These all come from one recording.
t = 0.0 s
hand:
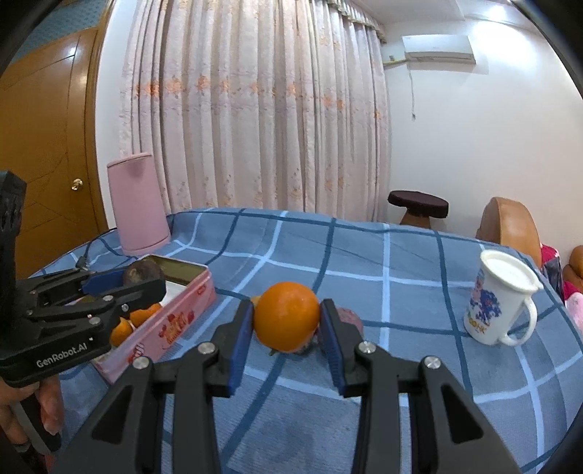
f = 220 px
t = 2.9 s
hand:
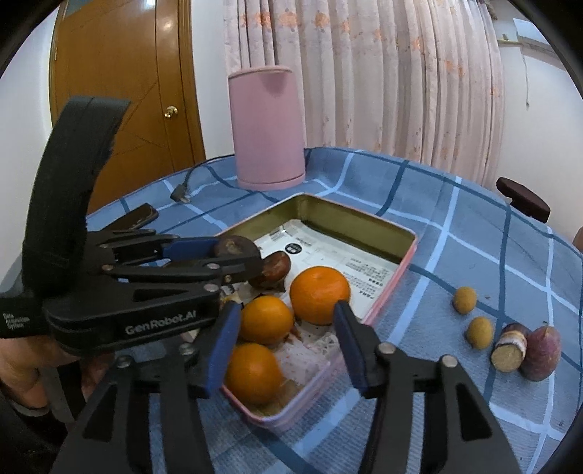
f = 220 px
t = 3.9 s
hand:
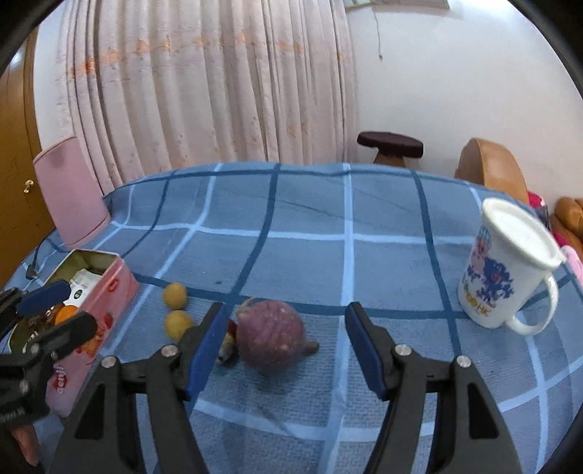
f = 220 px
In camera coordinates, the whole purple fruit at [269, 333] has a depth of 0.124 m.
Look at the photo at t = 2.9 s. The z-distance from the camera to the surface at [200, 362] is 0.069 m.
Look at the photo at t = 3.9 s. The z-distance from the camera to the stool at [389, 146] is 1.566 m.
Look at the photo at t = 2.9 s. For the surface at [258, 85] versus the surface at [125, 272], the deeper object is the surface at [258, 85].
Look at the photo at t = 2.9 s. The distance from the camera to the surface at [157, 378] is 0.060 m.
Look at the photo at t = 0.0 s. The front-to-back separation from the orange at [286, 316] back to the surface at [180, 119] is 0.789 m.
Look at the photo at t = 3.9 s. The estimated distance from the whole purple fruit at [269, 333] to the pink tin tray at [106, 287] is 0.180 m.
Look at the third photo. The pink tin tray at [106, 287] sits 0.171 m from the camera.
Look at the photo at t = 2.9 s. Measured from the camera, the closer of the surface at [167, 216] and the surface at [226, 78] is the surface at [167, 216].
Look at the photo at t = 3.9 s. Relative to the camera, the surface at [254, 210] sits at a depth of 0.304 m.
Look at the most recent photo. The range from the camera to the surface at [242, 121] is 1.196 m.
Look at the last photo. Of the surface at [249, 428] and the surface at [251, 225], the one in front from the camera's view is the surface at [249, 428].
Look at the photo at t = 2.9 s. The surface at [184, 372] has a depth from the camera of 0.061 m.
